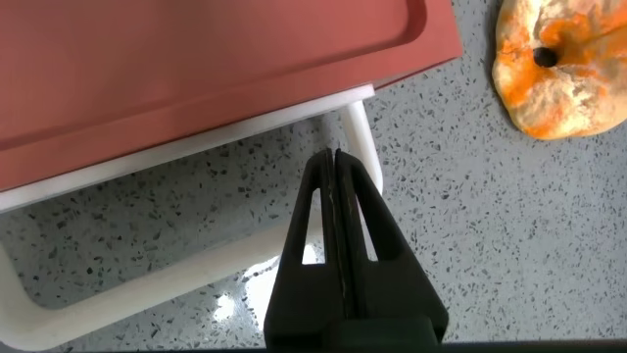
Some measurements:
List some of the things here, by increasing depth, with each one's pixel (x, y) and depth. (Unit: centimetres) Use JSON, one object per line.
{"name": "red plastic tray", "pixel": [83, 83], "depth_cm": 7.9}
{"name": "bagel", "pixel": [559, 68], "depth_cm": 19.6}

